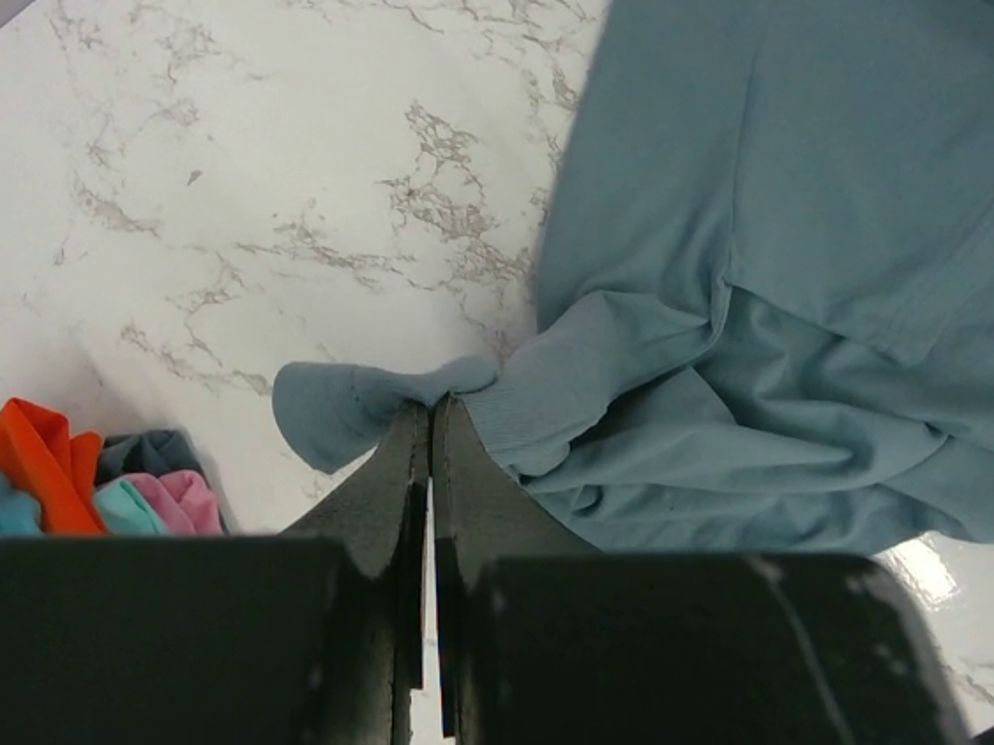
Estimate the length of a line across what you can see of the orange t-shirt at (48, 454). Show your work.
Real span ≈ 8.8 cm
Edges: (6, 403), (101, 519)
Span in the image = sqrt((101 - 6)^2 + (519 - 403)^2) = 150 px
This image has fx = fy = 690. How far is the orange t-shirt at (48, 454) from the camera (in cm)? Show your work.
Distance from the camera = focal length * real span / span in the image = 690 * 8.8 / 150 = 40.5 cm
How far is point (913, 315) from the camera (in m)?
0.384
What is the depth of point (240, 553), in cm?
3.4
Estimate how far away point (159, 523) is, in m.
0.391
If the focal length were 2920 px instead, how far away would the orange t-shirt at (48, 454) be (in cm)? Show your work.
Distance from the camera = focal length * real span / span in the image = 2920 * 8.8 / 150 = 171.3 cm
